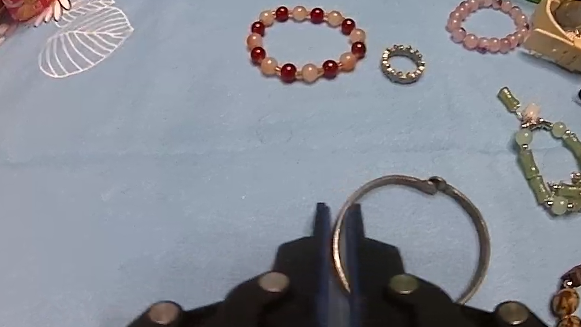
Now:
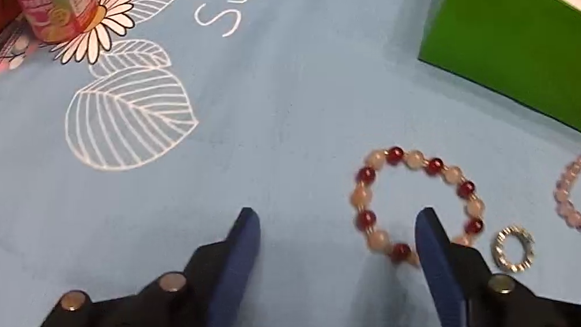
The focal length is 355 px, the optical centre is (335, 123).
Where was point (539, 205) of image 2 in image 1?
[428, 33]
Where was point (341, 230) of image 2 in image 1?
[241, 67]
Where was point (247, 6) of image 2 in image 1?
out of view
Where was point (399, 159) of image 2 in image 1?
[286, 15]
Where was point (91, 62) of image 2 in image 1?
[56, 20]
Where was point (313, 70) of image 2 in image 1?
out of view
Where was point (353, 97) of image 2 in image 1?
out of view
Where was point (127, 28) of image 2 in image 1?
out of view
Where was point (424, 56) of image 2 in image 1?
out of view
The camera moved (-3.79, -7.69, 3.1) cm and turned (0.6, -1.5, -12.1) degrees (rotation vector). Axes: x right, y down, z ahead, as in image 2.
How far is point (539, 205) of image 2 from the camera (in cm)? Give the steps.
Same point in image 1: (428, 33)
Lens distortion: too large to triangulate
Depth ~ 15.7 cm
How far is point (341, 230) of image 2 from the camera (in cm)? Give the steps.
Same point in image 1: (241, 67)
Lens distortion: small
Corrected for the turn = (241, 67) rotated by (-0.6, 1.5, 12.1) degrees = (264, 54)
Shift in y = 54 - 230 = -176 px
Pixels from centre = 54 - 123 = -69 px
Depth = (focal length * move down - pixels from centre * move ahead) / shift = (355 * (-7.69) - (-69) * 3.1) / (-176) = (-2729.95 - (-213.9)) / (-176) = -2516.05 / (-176) = 14.3 cm
